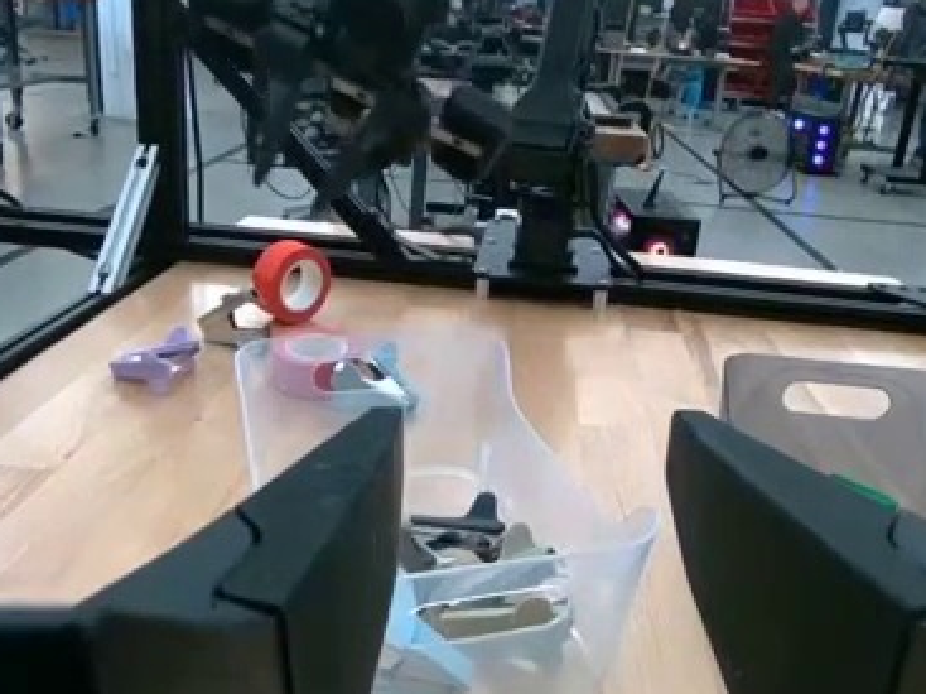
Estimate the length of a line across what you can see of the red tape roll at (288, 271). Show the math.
Actual span: about 6.3 cm
Edges: (253, 282), (329, 282)
Span in pixels = 329 - 253 = 76 px
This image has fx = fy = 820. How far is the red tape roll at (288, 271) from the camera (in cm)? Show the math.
Depth = focal length * actual span / span in pixels = 820 * 6.3 / 76 = 68.0 cm
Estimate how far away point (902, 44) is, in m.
4.619
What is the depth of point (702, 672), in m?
0.332
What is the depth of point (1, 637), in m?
0.035
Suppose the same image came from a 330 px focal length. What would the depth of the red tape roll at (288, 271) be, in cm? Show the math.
Depth = focal length * actual span / span in pixels = 330 * 6.3 / 76 = 27.4 cm
